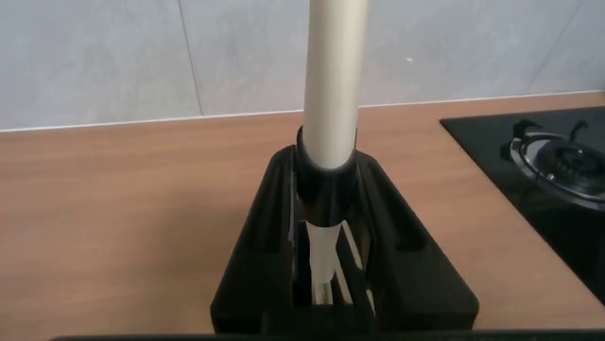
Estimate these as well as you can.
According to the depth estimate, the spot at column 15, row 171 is 47.6 centimetres from the camera.
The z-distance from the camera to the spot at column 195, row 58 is 56.5 centimetres.
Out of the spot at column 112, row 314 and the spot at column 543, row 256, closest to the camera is the spot at column 112, row 314.
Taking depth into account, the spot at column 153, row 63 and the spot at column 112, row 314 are 42.2 centimetres apart.
